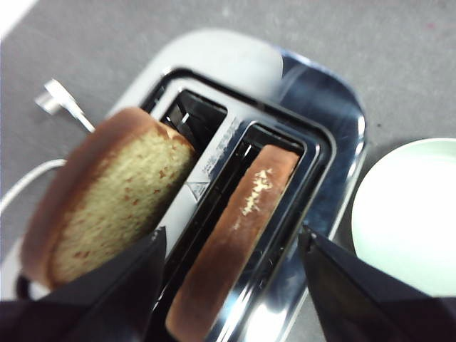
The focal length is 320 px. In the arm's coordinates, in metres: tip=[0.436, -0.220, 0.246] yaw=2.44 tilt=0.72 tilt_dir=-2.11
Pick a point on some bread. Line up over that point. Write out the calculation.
Bread: at (224, 256)
Going straight down, the gripper lands at: (245, 256)
Gap right in the picture: about -0.009 m
Gap up in the picture: about 0.000 m
Picture right, in the arm's axes = (cos(yaw), sin(yaw)) = (cos(2.44), sin(2.44)) = (-0.764, 0.645)
Picture up, in the arm's axes = (-sin(yaw), cos(yaw)) = (-0.645, -0.764)
Move = gap right * picture right + gap up * picture up = -0.009 * (-0.764, 0.645) + 0.000 * (-0.645, -0.764) = (0.007, -0.006) m
Goal = tip + move = (0.436, -0.220) + (0.007, -0.006) = (0.443, -0.226) m
Length of the move = sqrt(0.007^2 + (-0.006)^2) = 0.009 m
Already lined up (within 0.02 m)? 0.009 < 0.02, so yes
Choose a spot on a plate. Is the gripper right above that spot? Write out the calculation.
Plate: at (404, 206)
Going straight down, the gripper lands at: (245, 256)
Gap right in the picture: about 0.146 m
Gap up in the picture: about 0.066 m
Picture right, in the arm's axes = (cos(yaw), sin(yaw)) = (cos(2.44), sin(2.44)) = (-0.764, 0.645)
Picture up, in the arm's axes = (-sin(yaw), cos(yaw)) = (-0.645, -0.764)
Move = gap right * picture right + gap up * picture up = 0.146 * (-0.764, 0.645) + 0.066 * (-0.645, -0.764) = (-0.154, 0.044) m
Goal = tip + move = (0.436, -0.220) + (-0.154, 0.044) = (0.282, -0.176) m
Length of the move = sqrt((-0.154)^2 + 0.044^2) = 0.160 m
Lined up (within 0.02 m)? 0.160 >= 0.02, so no
